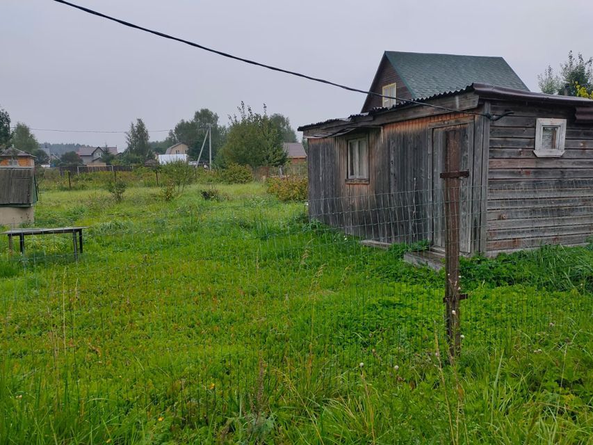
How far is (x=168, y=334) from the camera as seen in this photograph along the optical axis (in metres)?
4.74

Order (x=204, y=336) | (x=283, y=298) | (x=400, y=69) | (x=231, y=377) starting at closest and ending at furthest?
1. (x=231, y=377)
2. (x=204, y=336)
3. (x=283, y=298)
4. (x=400, y=69)

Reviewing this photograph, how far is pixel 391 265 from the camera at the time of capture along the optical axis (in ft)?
24.5

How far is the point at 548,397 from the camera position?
117 inches

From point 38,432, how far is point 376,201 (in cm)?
815

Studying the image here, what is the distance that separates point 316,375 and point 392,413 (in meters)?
0.73

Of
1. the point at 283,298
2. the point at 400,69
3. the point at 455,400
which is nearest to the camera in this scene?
the point at 455,400

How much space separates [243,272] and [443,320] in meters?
3.46

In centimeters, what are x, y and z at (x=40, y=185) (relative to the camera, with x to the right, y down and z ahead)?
(-1563, -223, 2802)

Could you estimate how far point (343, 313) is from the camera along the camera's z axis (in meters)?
4.90

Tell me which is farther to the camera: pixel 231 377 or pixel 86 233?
pixel 86 233

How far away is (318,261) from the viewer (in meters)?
7.36

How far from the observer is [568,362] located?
133 inches

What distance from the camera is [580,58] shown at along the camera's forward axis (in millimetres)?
20253

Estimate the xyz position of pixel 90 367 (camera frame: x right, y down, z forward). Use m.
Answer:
(-1.80, 1.27, 4.00)

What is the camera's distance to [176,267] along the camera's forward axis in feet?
22.7

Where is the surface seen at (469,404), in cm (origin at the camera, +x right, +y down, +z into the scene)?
(102, 107, 269)

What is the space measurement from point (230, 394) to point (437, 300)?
3.19 meters

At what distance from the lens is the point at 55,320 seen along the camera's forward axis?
209 inches

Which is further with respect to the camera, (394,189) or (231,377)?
(394,189)

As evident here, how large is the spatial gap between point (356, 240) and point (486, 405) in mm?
7192

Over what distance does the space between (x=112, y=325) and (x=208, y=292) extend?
132 cm

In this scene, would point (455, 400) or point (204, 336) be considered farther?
point (204, 336)
